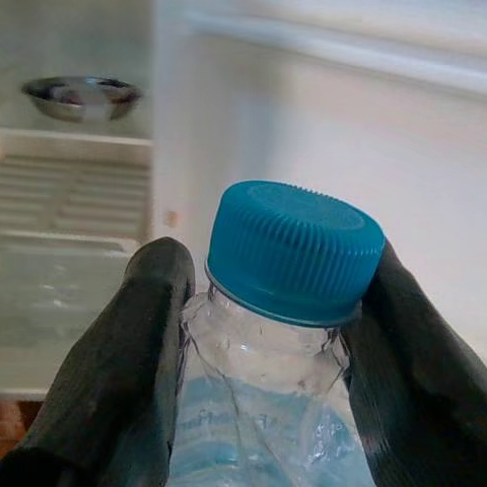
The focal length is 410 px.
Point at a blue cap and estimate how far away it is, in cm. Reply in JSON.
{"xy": [294, 256], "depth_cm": 6.3}
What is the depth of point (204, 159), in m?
0.312
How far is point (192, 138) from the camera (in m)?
0.292
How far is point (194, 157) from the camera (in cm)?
30.4
